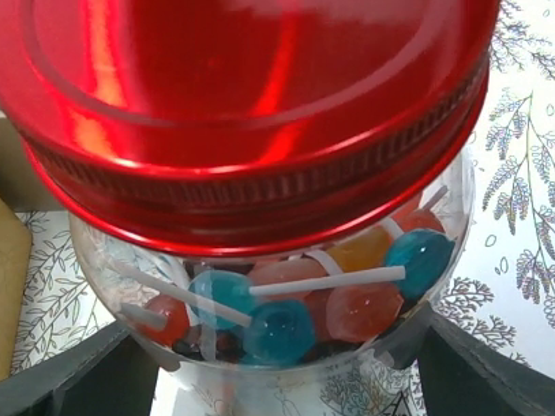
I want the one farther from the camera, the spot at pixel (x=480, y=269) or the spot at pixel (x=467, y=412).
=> the spot at pixel (x=480, y=269)
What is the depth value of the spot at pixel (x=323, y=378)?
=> ~9.1 cm
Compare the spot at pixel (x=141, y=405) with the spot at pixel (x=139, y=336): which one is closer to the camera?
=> the spot at pixel (x=139, y=336)
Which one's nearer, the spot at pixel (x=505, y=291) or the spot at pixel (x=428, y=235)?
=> the spot at pixel (x=428, y=235)
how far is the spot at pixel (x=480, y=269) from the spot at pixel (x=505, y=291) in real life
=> ~1.1 cm
